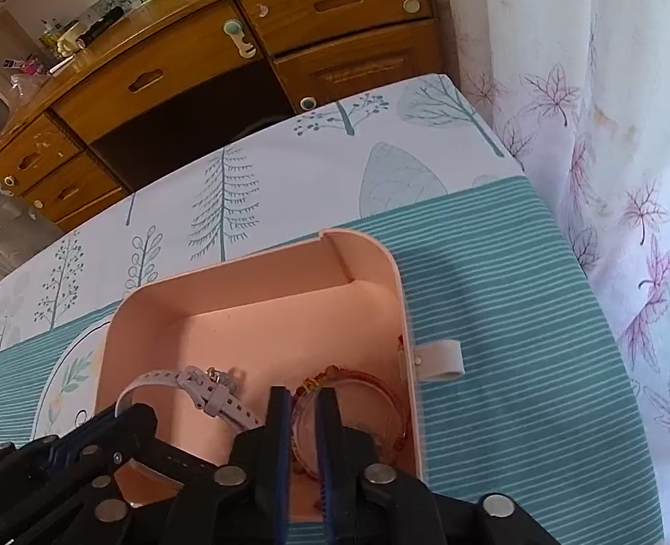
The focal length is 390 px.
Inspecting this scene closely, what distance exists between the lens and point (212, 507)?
6.2 cm

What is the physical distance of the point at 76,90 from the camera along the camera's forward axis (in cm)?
63.9

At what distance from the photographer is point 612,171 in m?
0.293

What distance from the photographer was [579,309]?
178 mm

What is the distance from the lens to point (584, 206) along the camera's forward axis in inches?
13.96

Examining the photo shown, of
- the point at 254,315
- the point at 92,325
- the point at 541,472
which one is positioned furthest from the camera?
the point at 92,325

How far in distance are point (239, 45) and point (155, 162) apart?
17.61 inches

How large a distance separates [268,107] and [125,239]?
0.585 meters

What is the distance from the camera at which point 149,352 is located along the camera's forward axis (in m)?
0.228

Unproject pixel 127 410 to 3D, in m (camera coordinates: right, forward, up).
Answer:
(-0.093, 0.147, -0.061)

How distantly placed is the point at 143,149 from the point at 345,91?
0.535 m

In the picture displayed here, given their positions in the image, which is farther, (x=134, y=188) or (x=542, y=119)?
(x=134, y=188)

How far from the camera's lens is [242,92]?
2.535 ft

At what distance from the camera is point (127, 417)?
142 millimetres

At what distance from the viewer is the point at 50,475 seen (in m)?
0.105

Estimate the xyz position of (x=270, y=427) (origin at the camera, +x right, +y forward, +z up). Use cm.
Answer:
(-1.7, 9.6, -4.1)

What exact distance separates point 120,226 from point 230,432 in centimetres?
25.2

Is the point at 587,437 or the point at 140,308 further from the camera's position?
the point at 140,308

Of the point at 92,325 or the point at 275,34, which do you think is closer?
the point at 92,325

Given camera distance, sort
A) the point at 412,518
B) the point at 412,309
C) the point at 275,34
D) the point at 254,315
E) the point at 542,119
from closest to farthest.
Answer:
the point at 412,518 → the point at 412,309 → the point at 254,315 → the point at 542,119 → the point at 275,34

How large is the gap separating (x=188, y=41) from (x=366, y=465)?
0.781 metres

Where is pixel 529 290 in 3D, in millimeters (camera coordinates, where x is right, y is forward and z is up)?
(108, 194, -8)

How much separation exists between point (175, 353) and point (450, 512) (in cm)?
21.3
